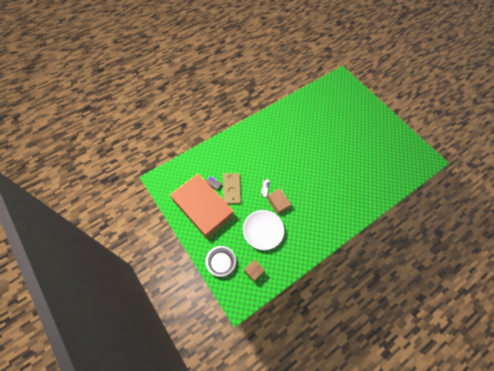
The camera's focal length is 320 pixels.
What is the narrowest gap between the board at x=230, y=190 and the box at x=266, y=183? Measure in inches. 2.8in.
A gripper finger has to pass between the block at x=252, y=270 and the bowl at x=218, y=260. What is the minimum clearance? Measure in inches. 1.2in.
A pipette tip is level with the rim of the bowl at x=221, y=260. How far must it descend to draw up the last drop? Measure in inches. 1.0in.
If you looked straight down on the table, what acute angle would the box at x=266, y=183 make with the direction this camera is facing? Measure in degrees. 5 deg.
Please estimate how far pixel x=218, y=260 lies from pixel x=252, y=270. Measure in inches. 4.7in.
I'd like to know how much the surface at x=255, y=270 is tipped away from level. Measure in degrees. 0 deg.
